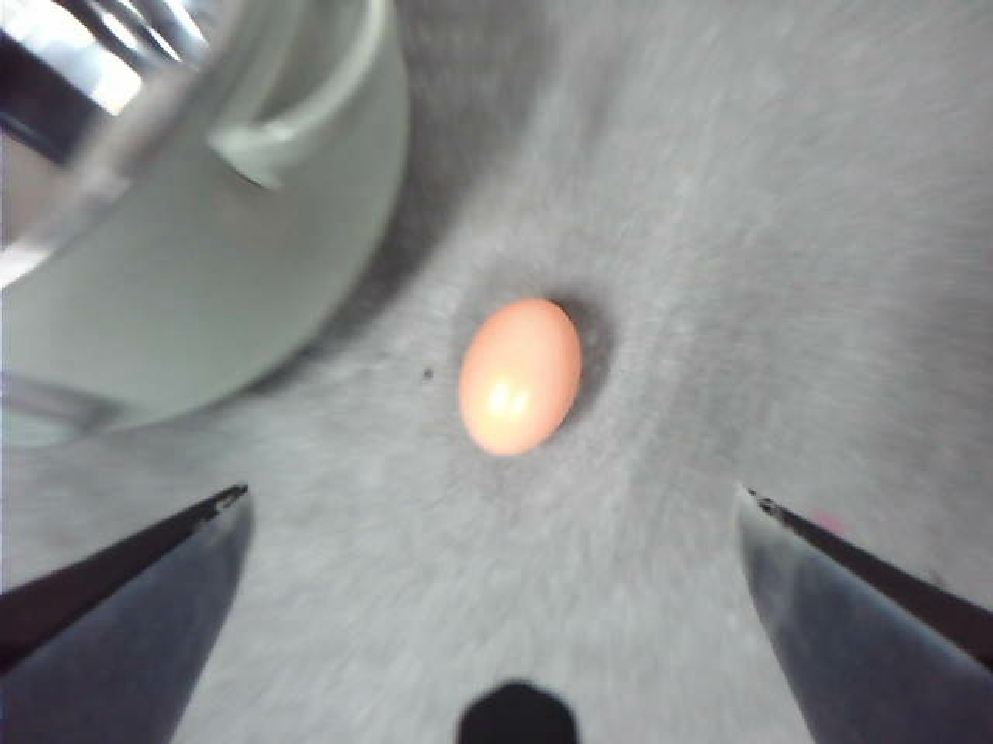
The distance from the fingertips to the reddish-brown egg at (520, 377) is 12 cm.
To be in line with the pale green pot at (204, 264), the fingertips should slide 9 cm left.
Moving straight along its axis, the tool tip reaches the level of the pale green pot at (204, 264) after 11 cm.
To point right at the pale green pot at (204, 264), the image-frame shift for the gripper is up.
